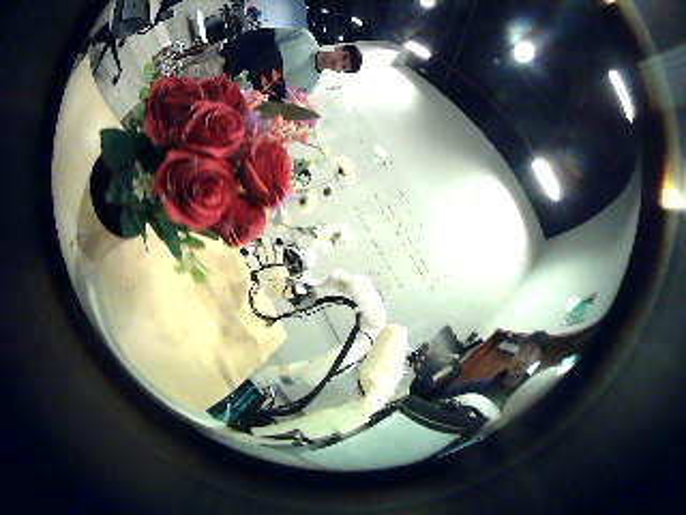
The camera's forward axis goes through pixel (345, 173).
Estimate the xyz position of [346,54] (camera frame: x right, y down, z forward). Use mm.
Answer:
(4, -713, 840)

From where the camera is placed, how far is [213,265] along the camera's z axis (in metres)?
0.430

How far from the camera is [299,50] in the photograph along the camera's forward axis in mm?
750

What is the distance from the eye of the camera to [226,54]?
0.484 metres

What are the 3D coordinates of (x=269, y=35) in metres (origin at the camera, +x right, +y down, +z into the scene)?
(-0.359, -0.649, 0.566)

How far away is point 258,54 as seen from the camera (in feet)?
1.890

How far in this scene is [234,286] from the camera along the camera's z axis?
0.468 m

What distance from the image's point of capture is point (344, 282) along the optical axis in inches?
21.18

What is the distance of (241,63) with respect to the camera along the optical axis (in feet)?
1.796

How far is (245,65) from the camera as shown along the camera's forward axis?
0.562 metres

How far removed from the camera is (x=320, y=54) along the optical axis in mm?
844

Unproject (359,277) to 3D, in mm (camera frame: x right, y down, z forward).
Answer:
(51, 388, 542)
